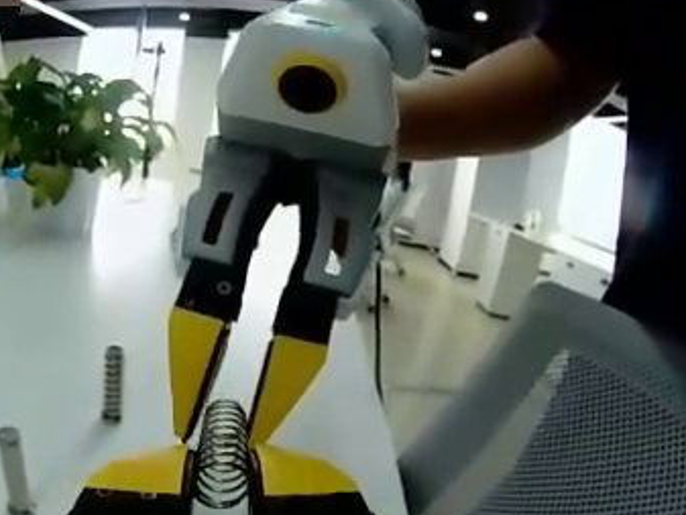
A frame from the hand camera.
From this vantage point, how far off is pixel (94, 361), in centimetres? Answer in JSON.
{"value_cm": 31.3}
So how far away from us is pixel (465, 39) in this picture, in centimetres? Answer in JSON.
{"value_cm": 459.8}
Compare the depth of pixel (532, 334) and pixel (481, 37); which is closer to the camera? Answer in JSON.
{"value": "pixel (532, 334)"}
